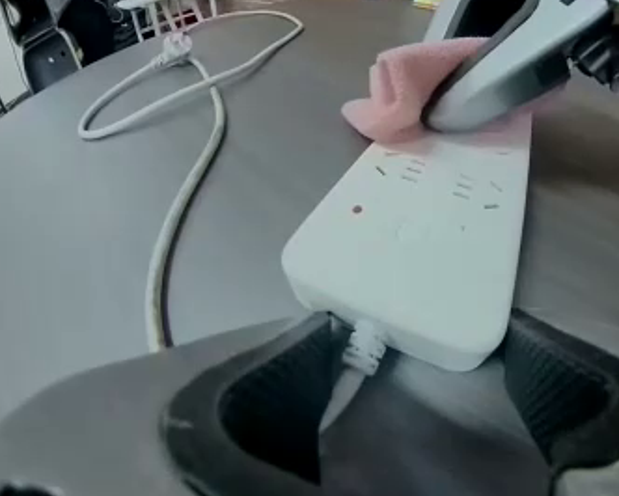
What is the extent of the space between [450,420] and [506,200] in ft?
0.310

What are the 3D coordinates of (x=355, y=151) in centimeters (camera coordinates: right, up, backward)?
(2.9, 6.5, -18.4)

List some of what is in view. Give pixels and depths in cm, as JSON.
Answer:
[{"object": "cloth", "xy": [409, 86], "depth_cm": 10.4}]

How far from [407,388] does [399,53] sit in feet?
0.447

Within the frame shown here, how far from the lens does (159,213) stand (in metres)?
0.182

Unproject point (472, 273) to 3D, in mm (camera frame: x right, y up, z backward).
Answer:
(56, -11, -90)

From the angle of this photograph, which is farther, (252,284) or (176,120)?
(176,120)

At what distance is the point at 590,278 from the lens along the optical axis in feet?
0.321

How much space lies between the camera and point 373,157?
0.435 ft

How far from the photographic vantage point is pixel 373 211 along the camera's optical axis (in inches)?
4.48

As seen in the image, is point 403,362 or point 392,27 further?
point 392,27

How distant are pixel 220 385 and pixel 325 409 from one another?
56mm

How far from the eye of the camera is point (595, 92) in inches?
7.34

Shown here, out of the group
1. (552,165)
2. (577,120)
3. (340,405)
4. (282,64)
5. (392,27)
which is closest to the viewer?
(340,405)

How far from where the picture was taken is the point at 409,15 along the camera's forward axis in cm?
40.7

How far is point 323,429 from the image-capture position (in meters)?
0.102

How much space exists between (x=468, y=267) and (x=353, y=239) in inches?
1.76

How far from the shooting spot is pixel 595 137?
148 millimetres
